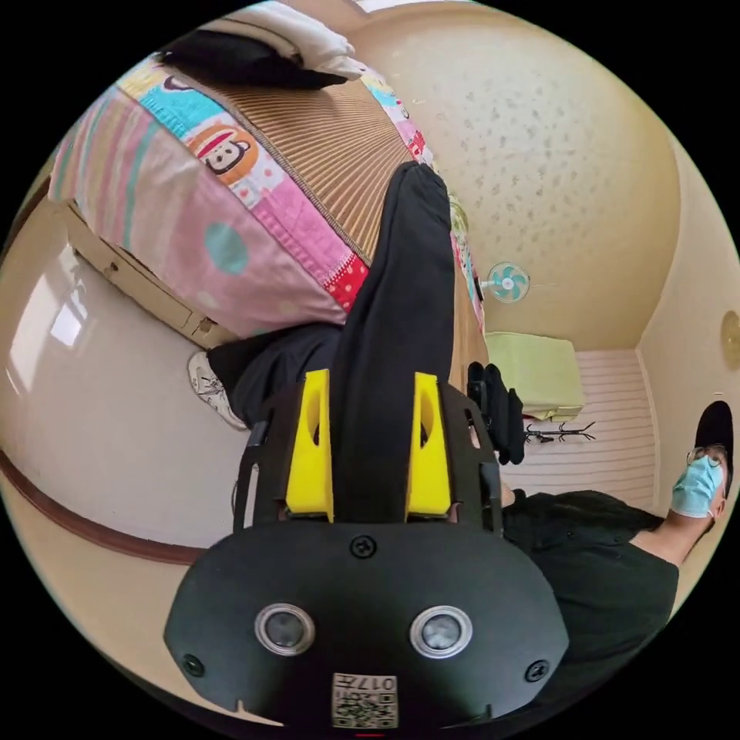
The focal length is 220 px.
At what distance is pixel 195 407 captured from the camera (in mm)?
576

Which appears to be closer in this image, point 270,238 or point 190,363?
point 270,238

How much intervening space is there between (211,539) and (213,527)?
4.8cm

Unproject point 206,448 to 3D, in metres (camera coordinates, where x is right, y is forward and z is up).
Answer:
(-0.579, 0.594, -0.240)

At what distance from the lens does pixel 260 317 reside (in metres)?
0.335

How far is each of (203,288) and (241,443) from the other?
2.064 feet

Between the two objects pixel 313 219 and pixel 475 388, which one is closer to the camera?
pixel 313 219

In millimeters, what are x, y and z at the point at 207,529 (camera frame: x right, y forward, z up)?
(-596, 518, -540)

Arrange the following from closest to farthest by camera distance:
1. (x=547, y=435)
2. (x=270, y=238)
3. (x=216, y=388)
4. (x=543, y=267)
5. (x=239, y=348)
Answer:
(x=270, y=238)
(x=239, y=348)
(x=216, y=388)
(x=543, y=267)
(x=547, y=435)

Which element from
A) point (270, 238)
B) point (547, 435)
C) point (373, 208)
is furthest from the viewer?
point (547, 435)

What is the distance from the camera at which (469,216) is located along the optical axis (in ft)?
4.540

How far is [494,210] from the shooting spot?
4.162ft

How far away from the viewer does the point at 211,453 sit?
606 mm

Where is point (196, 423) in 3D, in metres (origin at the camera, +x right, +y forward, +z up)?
(-0.596, 0.574, -0.151)

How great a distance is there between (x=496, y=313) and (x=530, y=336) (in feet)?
2.124

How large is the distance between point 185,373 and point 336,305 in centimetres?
63.5

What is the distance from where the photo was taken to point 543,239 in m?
1.312

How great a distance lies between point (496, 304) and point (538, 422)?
5.178ft

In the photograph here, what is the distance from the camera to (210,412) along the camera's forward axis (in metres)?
0.623

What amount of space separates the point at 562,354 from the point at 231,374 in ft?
10.759

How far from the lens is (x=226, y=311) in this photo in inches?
12.69

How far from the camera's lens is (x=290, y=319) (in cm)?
33.0

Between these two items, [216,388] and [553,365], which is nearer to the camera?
[216,388]
